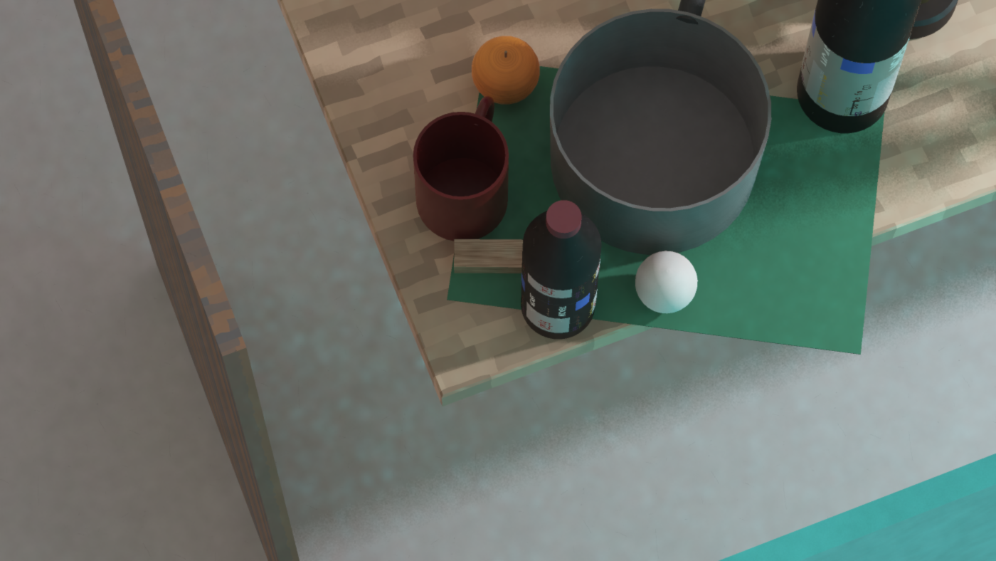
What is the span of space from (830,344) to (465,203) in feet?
1.185

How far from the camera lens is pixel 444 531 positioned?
3278mm

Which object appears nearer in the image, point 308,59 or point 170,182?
point 170,182

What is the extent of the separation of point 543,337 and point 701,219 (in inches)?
7.19

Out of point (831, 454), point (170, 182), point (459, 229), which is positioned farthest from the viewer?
point (831, 454)

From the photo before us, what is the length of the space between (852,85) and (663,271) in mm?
241

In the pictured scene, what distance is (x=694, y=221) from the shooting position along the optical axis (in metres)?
2.485

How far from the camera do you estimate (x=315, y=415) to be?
3.329 metres

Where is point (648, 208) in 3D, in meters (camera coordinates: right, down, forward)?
(0.134, -0.064, 2.445)

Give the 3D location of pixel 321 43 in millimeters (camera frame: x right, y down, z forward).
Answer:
(-168, -226, 2630)

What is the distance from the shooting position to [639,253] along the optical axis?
2.552 metres

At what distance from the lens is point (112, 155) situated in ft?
11.315

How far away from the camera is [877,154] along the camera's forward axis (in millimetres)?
2590

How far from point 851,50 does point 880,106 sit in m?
0.145

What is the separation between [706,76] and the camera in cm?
260.2

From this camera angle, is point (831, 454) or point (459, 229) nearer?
point (459, 229)

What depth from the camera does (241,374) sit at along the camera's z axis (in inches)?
87.35
